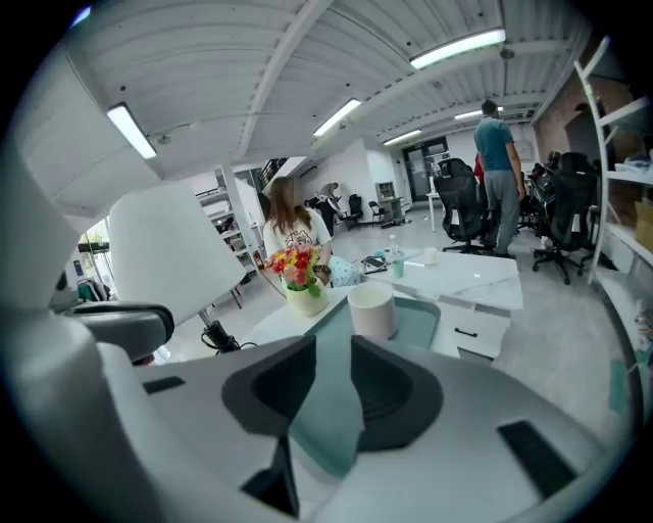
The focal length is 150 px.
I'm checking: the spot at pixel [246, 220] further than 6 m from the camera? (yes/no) No
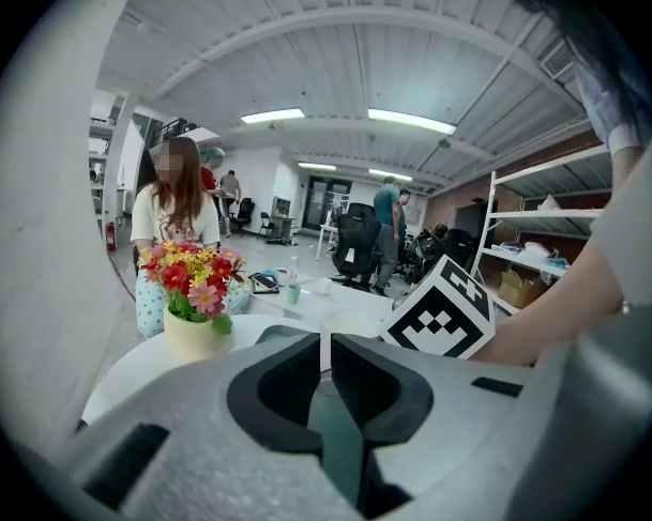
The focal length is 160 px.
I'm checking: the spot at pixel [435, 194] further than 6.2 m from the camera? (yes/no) No
